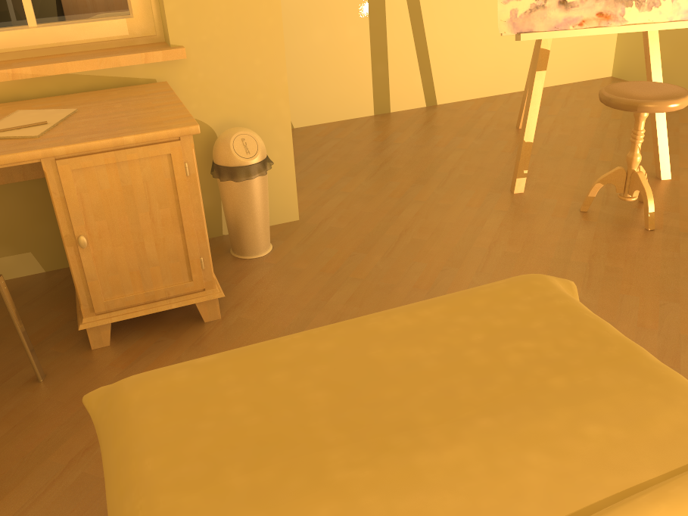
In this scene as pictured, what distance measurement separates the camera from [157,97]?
2.38 metres

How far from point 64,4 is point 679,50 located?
3.94m

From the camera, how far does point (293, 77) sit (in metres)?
4.28

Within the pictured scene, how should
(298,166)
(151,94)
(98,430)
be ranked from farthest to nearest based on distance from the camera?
1. (298,166)
2. (151,94)
3. (98,430)

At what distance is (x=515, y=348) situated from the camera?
1462mm

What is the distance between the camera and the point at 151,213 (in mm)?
2144

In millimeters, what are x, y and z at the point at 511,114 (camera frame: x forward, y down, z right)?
(4453, -946, 1102)

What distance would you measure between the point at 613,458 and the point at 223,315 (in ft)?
5.10

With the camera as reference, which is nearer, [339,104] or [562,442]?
[562,442]

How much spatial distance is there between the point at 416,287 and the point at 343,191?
1.02m

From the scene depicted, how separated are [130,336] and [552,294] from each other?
144 centimetres

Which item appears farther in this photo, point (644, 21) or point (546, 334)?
point (644, 21)

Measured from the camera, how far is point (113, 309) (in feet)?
7.35

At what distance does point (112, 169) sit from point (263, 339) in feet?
2.43

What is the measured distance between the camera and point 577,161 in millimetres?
3632

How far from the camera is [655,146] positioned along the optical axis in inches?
131

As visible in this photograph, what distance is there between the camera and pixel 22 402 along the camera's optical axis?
2.04 meters

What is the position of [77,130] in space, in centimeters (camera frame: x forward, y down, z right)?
(207, -40, -83)

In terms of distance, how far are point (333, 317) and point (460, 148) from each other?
1.88 metres

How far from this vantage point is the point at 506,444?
121 cm

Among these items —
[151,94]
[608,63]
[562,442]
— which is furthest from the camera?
[608,63]

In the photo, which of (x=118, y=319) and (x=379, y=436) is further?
(x=118, y=319)

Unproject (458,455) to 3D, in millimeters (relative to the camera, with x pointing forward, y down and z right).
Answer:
(1191, 350, 202)
